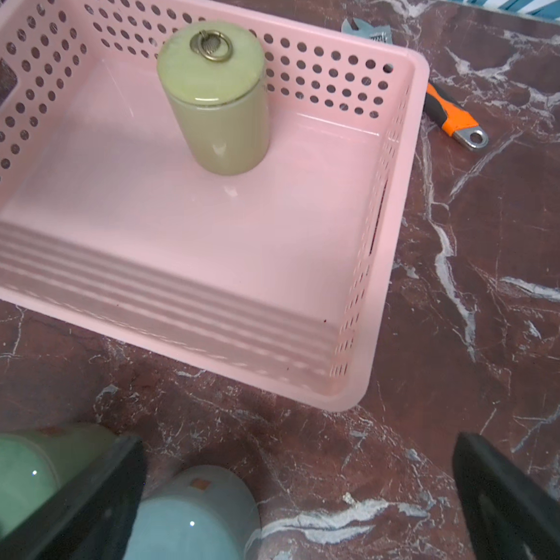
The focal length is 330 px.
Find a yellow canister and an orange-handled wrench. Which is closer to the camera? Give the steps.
Yellow canister: at (210, 60), depth ≈ 23.1 cm
Orange-handled wrench: at (457, 123), depth ≈ 32.5 cm
Depths: 23.1 < 32.5
Answer: yellow canister
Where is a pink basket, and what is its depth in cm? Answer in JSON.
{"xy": [35, 189], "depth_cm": 30.1}
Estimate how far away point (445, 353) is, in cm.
26.6
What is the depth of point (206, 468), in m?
0.23
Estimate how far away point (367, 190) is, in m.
0.31
